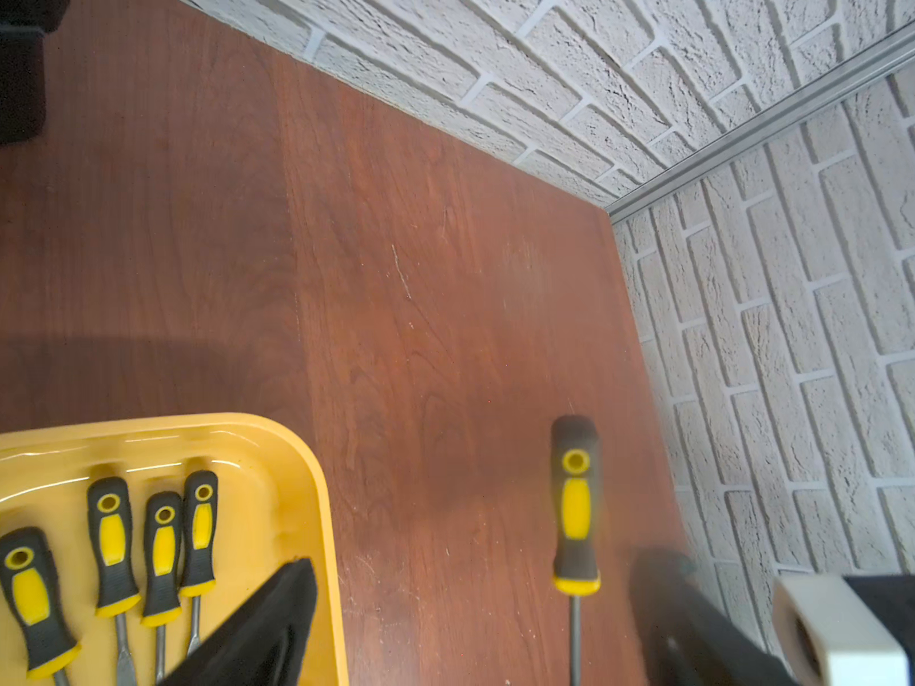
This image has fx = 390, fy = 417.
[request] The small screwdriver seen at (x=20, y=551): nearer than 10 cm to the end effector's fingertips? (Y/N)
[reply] N
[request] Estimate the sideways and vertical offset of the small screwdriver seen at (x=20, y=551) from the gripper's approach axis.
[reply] 20.8 cm left, 6.6 cm down
